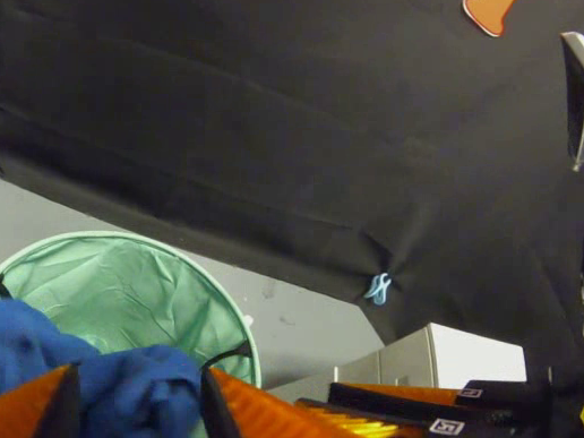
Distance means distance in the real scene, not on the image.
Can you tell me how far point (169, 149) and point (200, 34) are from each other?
281mm

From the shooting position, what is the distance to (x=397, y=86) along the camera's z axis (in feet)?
2.221

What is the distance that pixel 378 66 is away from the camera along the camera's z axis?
0.638 meters

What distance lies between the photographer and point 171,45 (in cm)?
53.6

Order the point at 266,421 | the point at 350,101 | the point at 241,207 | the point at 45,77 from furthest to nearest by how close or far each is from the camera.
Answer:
the point at 241,207
the point at 350,101
the point at 45,77
the point at 266,421

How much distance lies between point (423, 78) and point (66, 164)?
2.635ft

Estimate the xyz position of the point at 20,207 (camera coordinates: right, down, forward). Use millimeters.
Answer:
(-610, -30, 656)

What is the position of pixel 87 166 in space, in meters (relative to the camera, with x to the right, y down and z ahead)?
(-0.435, -0.133, 0.684)

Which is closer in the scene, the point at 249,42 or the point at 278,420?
the point at 278,420

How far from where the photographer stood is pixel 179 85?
596 mm

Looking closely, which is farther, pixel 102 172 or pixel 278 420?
pixel 102 172

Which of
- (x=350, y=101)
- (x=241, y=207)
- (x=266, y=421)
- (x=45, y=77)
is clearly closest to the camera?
(x=266, y=421)

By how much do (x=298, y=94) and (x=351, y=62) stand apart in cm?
12.8

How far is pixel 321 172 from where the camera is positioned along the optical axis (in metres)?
0.811

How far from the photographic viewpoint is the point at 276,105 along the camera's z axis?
66.8 centimetres

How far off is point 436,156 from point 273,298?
1.971 feet

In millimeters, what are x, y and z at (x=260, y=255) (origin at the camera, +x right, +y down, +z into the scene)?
(-83, 111, 984)

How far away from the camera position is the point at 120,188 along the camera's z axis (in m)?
0.746

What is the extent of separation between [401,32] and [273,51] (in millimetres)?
261

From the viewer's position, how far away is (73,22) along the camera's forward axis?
0.452 meters

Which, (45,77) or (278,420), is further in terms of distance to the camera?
(45,77)

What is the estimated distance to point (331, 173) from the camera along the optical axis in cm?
81.9

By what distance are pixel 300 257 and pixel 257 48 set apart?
649 mm
